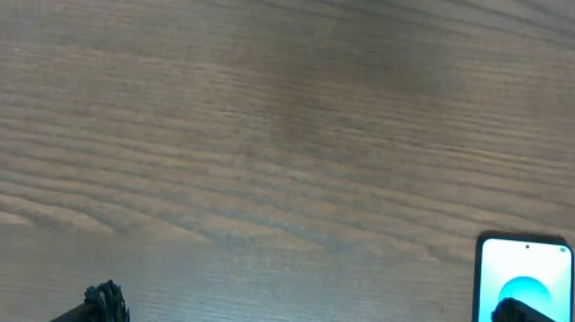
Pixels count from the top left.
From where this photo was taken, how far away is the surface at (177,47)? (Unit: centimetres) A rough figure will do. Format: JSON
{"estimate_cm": 35}
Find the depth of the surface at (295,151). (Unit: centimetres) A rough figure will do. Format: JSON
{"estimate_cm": 34}
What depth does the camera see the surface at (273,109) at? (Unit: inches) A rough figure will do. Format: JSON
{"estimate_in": 13}
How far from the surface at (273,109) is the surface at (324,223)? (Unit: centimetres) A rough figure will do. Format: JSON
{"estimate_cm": 10}
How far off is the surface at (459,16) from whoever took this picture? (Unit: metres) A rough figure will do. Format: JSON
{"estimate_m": 0.36}
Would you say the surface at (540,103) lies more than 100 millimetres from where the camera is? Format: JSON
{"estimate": true}
